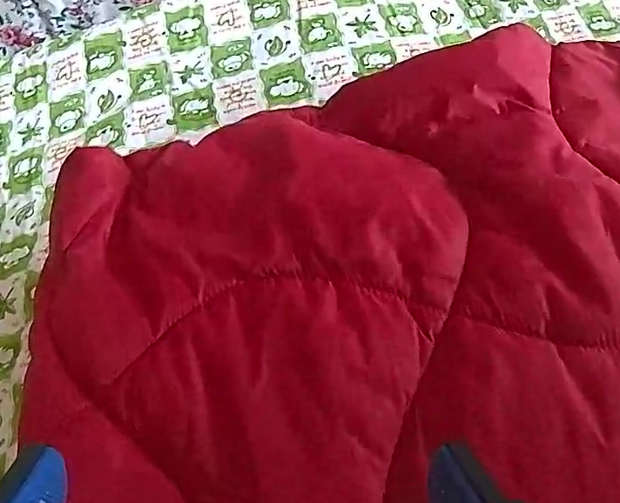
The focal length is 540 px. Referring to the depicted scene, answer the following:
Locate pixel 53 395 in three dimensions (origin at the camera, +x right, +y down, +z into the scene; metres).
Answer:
(-0.108, 0.060, 0.203)

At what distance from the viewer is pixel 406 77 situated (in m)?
0.280

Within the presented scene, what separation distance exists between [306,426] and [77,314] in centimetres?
12.1

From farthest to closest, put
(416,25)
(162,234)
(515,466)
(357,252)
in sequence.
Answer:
(416,25)
(162,234)
(357,252)
(515,466)

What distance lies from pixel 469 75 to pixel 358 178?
9.3 cm

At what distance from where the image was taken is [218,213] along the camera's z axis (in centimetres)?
24.5

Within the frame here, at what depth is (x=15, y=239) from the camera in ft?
1.295

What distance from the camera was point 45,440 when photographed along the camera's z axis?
0.191m

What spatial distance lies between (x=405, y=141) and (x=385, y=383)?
5.18 inches

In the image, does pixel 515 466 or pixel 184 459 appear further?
pixel 184 459

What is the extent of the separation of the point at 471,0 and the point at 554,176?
1.143ft

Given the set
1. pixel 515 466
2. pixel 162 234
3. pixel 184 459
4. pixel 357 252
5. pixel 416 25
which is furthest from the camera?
pixel 416 25

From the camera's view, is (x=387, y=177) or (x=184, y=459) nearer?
(x=184, y=459)

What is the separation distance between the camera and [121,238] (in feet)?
0.840

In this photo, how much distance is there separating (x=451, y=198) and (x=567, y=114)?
0.090m

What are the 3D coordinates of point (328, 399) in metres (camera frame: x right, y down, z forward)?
(0.007, 0.051, 0.180)

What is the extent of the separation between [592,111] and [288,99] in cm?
25.8

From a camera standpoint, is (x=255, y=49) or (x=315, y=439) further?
(x=255, y=49)

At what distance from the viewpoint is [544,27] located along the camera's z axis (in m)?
0.454

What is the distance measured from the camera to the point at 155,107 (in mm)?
449

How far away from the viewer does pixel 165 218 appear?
254mm

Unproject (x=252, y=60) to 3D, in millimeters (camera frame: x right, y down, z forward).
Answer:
(-48, -173, 463)

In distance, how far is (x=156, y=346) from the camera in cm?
20.7
